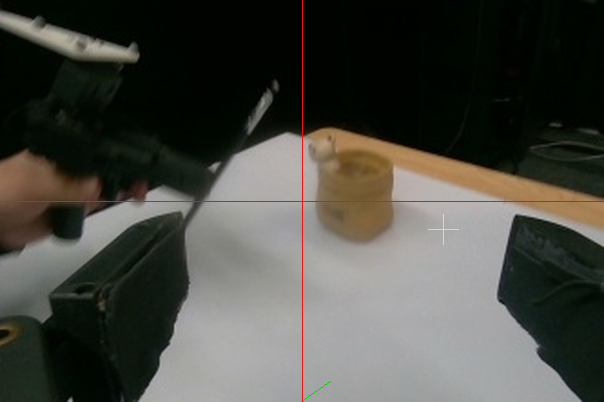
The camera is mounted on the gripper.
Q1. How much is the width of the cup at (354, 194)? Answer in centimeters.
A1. 7.6

